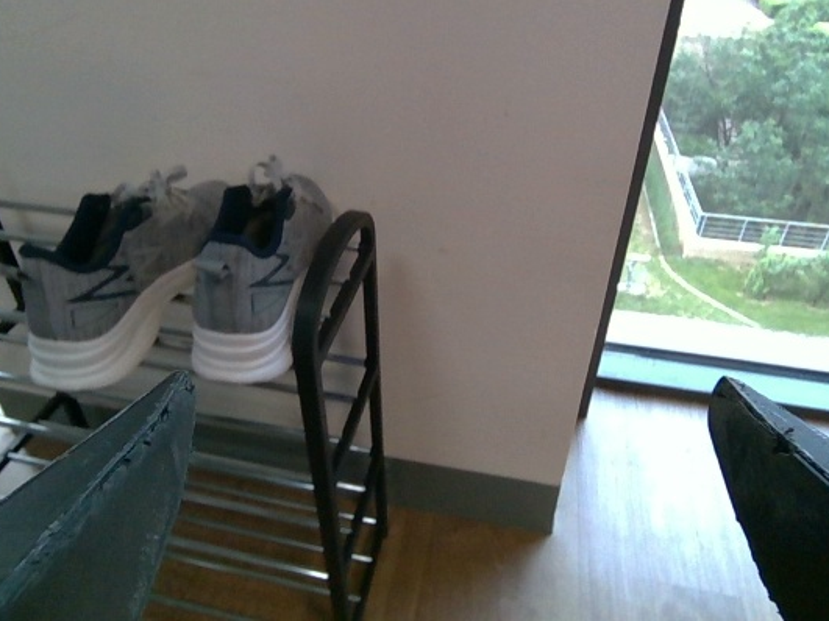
Along the approach direction, how far must the gripper still advance to reach the shoe at [253, 261]? No need to be exact. Answer: It's 0.27 m.
Is the shoe at [253, 261] to the gripper's left or to its right? Answer: Left for the shoe at [253, 261].
